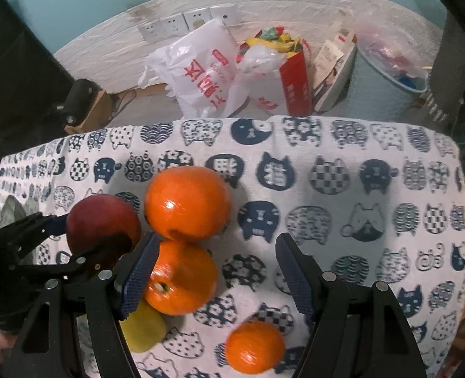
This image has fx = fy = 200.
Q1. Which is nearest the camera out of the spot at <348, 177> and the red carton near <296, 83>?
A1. The spot at <348, 177>.

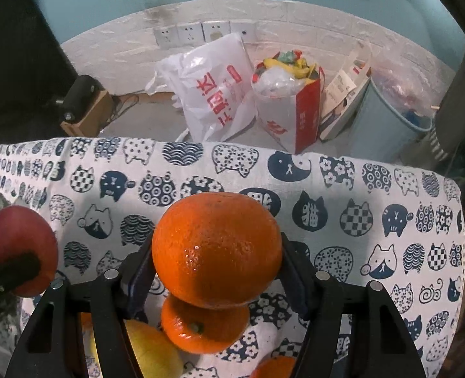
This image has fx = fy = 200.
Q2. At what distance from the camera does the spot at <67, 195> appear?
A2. Approximately 18.2 cm.

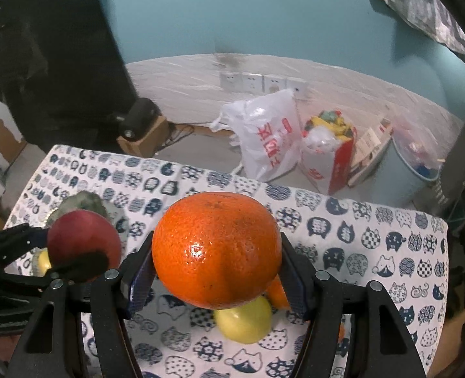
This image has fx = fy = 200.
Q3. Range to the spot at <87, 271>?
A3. Approximately 10.5 cm.

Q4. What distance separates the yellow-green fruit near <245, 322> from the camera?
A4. Approximately 18.5 cm.

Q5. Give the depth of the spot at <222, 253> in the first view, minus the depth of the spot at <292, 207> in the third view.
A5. -12.8 cm.

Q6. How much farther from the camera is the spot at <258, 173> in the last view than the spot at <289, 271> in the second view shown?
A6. 64.3 cm.

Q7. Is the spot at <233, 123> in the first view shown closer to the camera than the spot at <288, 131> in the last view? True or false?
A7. True.

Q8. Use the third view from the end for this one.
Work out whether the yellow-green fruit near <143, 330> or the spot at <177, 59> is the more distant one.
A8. The spot at <177, 59>.

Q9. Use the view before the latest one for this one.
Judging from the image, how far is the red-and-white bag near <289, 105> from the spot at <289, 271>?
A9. Approximately 42.3 cm.

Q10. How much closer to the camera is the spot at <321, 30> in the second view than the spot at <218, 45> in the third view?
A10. 19.5 cm.

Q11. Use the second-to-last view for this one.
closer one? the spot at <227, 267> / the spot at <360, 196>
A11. The spot at <227, 267>.

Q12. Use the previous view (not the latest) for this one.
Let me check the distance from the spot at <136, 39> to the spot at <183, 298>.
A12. Approximately 78.1 cm.

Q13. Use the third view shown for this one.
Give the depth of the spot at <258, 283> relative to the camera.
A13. Approximately 8.0 cm.

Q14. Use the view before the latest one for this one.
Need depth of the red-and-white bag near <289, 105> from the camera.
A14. Approximately 42.2 cm.

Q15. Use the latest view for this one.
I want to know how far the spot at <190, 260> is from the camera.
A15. Approximately 7.6 cm.

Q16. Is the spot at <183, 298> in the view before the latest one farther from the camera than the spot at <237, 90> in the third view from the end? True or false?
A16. False.

